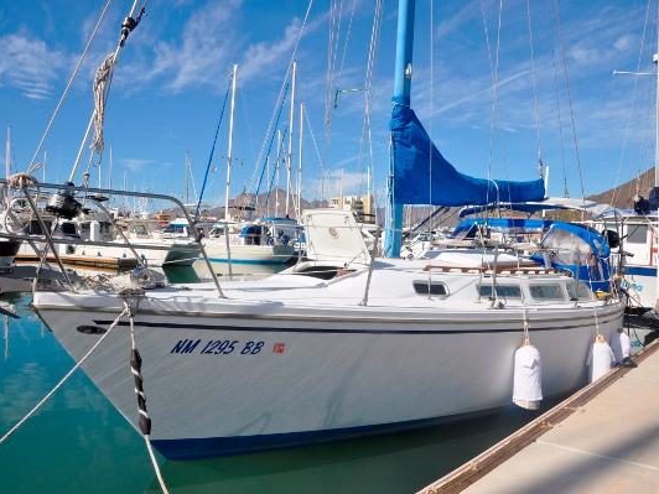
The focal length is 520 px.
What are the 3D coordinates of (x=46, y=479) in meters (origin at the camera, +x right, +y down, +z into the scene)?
(-2.74, 2.26, 5.02)

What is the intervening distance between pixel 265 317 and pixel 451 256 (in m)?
3.50

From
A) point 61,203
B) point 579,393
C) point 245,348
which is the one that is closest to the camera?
point 61,203

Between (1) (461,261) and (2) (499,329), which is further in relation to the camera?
(1) (461,261)

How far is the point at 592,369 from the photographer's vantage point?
7.13 m

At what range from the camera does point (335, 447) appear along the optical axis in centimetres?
565

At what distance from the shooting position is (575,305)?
686cm

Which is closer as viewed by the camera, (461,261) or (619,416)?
(619,416)

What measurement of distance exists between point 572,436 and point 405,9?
5.90 m

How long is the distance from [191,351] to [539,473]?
2.93m

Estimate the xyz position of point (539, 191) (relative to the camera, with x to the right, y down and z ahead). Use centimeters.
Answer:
(339, -90, 840)

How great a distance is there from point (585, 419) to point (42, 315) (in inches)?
192

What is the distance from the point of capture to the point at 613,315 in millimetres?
7822

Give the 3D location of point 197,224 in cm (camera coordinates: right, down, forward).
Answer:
(-145, -24, 569)

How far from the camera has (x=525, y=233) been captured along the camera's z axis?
35.1 feet

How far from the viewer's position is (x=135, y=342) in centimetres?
436

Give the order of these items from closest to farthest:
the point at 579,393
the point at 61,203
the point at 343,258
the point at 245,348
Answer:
1. the point at 61,203
2. the point at 245,348
3. the point at 579,393
4. the point at 343,258

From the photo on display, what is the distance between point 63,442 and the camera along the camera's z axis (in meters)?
5.85

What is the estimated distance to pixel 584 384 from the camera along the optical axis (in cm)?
751

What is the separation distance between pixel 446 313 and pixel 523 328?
1.25 metres

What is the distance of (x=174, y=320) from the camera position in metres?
4.40

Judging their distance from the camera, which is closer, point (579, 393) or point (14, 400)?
point (579, 393)

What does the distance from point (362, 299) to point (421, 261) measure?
183cm
